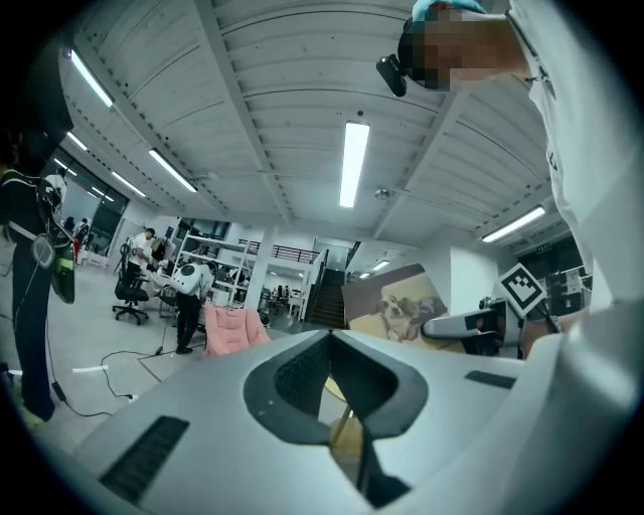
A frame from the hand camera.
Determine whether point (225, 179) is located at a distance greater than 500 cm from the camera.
No.
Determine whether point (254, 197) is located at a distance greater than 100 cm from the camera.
Yes.
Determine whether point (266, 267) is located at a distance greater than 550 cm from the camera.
No.
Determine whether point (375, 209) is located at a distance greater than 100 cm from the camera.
Yes.
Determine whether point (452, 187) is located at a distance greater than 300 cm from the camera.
No.
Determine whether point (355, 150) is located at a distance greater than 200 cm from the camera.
No.
